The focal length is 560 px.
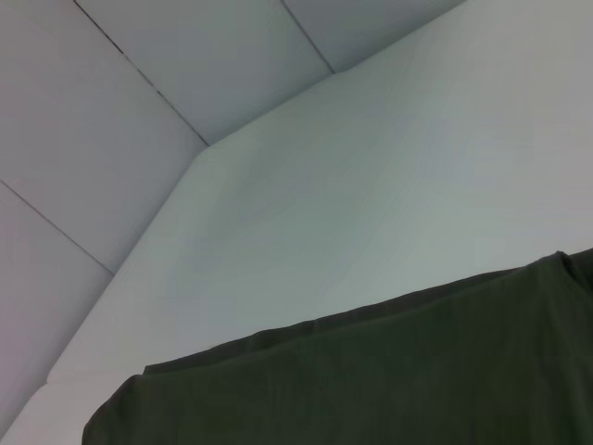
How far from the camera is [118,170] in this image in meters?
1.07

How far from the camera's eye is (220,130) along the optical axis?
3.854 ft

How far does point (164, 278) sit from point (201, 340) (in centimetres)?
24.0

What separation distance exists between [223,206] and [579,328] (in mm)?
629

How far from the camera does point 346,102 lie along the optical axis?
846 millimetres

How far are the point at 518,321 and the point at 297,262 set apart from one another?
0.913 ft

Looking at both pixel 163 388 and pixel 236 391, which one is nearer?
pixel 236 391

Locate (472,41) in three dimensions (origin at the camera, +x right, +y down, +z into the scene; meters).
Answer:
(0.212, -0.228, 0.706)

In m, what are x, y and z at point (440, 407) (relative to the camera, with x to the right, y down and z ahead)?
(0.085, 0.113, 0.348)

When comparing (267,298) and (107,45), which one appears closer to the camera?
(267,298)

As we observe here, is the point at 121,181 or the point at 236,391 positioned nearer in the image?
the point at 236,391

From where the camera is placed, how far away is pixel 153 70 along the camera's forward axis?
1.11m

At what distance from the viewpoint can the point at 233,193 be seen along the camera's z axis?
0.89m

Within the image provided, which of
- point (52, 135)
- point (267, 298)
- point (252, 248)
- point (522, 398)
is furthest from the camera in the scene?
point (52, 135)

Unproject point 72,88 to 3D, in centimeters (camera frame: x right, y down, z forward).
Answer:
(-41.8, -24.7, 103.1)

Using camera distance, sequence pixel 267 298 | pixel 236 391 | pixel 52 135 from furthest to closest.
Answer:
pixel 52 135 → pixel 267 298 → pixel 236 391

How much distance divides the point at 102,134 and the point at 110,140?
18 millimetres

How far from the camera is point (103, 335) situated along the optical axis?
83.0cm

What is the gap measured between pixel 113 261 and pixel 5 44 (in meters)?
0.41

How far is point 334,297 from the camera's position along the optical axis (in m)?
0.51

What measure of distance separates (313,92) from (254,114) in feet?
0.54

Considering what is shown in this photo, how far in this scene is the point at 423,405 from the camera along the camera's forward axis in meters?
0.36

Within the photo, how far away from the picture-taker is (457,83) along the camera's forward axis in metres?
0.65
